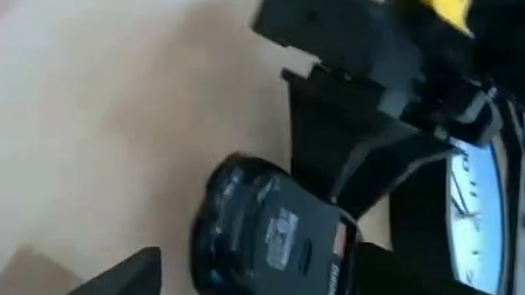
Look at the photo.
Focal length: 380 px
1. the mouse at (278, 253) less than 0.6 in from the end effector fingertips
No.
